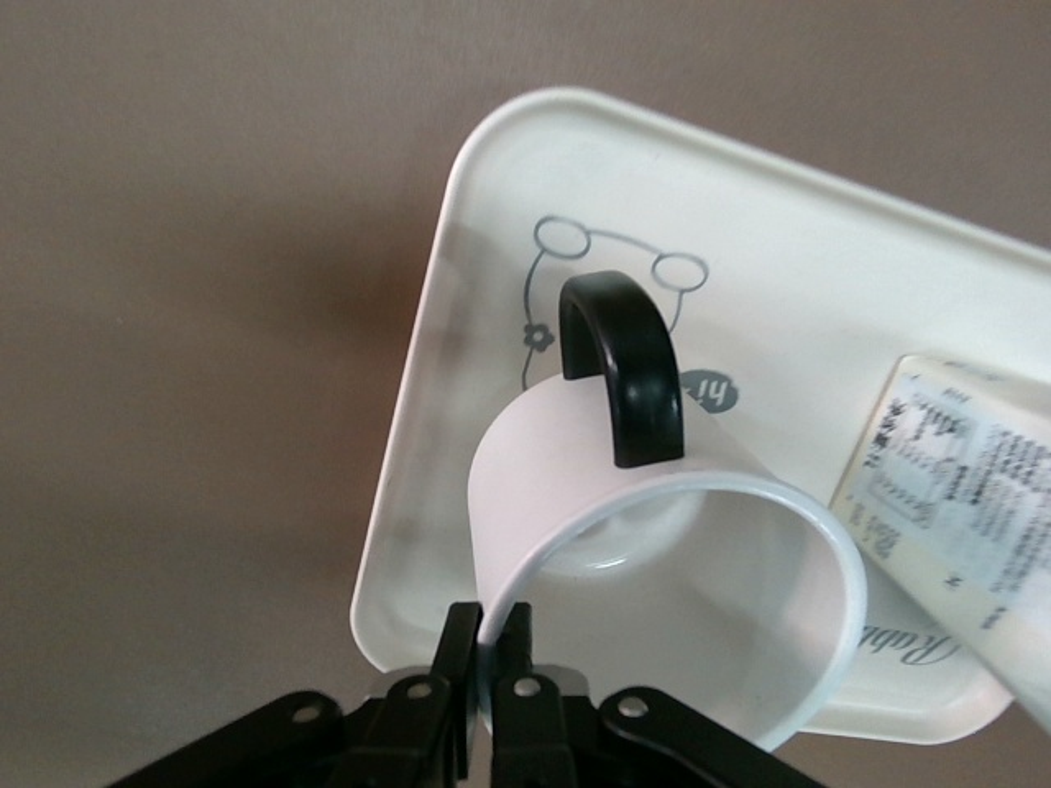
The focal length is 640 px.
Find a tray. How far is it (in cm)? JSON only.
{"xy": [793, 278], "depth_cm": 21.5}
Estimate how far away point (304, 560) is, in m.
0.23
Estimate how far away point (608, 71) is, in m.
0.19
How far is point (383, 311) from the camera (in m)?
0.20
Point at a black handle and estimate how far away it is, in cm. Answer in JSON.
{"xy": [611, 327], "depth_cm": 13.3}
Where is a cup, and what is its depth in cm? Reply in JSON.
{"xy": [677, 570], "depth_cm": 21.3}
